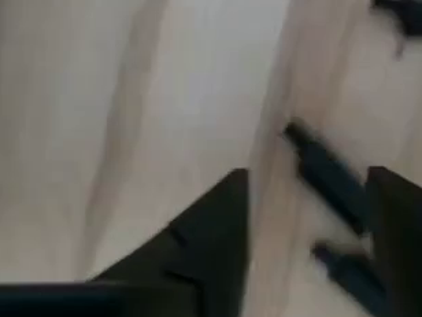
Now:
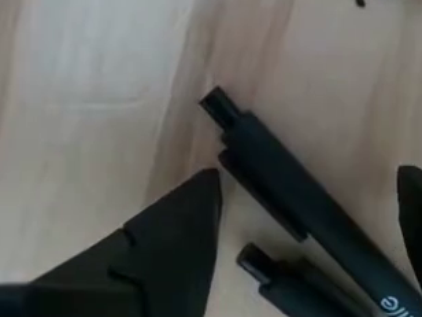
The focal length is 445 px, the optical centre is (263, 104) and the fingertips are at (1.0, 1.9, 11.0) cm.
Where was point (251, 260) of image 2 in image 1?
[318, 255]
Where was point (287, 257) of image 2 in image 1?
[351, 252]
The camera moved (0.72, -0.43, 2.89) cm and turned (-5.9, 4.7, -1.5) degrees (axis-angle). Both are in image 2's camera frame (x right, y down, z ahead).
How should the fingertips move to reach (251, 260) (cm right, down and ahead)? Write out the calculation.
Match in image 1: (318, 255)
Lens distortion: small
With the camera's turn undone = (318, 255) rotated by (5.9, -4.7, 1.5) degrees = (277, 206)
Disparity in y = 206 - 260 = -54 px
Pixels from centre = 206 - 104 = 102 px
Depth = (focal length * move down - pixels from centre * move ahead) / disparity = (445 * (-0.43) - 102 * 2.89) / (-54) = (-191.35 - 294.78) / (-54) = -486.13 / (-54) = 9.0 cm
Right of the camera = (x - centre x) * depth / focal length = (251 - 263) * 9.0 / 445 = -0.2 cm
Down from the camera = (y - centre y) * depth / focal length = (260 - 104) * 9.0 / 445 = 3.2 cm
From the fingertips = (right, down, depth) - fingertips = (-0.2, 3.2, 9.0) - (1.0, 1.9, 11.0) = (-1.2, 1.3, -2.0) cm
Between the fingers? yes
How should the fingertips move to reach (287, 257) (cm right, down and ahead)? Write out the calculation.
Match in image 1: (351, 252)
Lens distortion: small
With the camera's turn undone = (351, 252) rotated by (5.9, -4.7, 1.5) degrees = (309, 203)
Disparity in y = 203 - 257 = -54 px
Pixels from centre = 203 - 104 = 99 px
Depth = (focal length * move down - pixels from centre * move ahead) / disparity = (445 * (-0.43) - 99 * 2.89) / (-54) = (-191.35 - 286.11) / (-54) = -477.46 / (-54) = 8.8 cm
Right of the camera = (x - centre x) * depth / focal length = (287 - 263) * 8.8 / 445 = 0.5 cm
Down from the camera = (y - centre y) * depth / focal length = (257 - 104) * 8.8 / 445 = 3.0 cm
From the fingertips = (right, down, depth) - fingertips = (0.5, 3.0, 8.8) - (1.0, 1.9, 11.0) = (-0.5, 1.1, -2.2) cm
Between the fingers? yes
